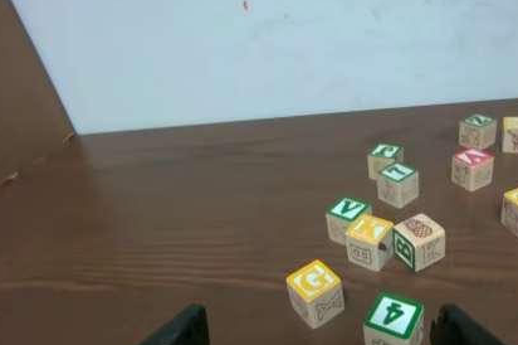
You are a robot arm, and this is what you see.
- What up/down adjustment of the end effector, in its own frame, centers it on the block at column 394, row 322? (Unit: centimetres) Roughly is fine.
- Move 12 centimetres down.
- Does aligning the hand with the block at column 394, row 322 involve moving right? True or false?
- true
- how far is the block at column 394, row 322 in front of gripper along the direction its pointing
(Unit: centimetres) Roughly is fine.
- Around 12 centimetres to go.
